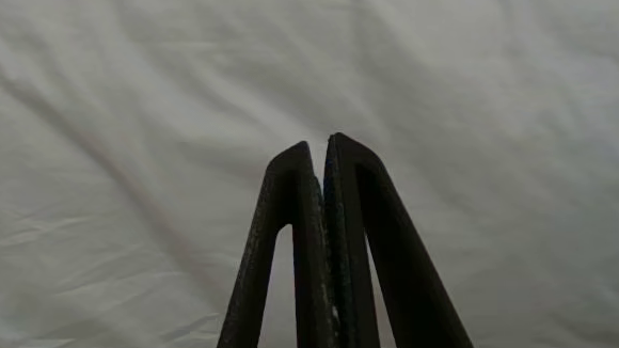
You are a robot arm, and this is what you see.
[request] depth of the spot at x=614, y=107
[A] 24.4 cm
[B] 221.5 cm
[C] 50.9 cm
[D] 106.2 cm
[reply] C
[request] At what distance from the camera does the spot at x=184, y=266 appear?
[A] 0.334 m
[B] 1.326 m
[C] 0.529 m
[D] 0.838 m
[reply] C
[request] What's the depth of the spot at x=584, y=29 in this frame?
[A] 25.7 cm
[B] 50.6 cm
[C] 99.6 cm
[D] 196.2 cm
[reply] B
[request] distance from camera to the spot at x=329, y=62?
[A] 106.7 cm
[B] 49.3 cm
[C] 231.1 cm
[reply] B
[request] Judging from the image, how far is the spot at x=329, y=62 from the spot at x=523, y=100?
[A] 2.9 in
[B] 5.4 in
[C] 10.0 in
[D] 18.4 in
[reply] B
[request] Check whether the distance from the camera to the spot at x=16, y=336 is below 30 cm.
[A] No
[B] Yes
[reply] A
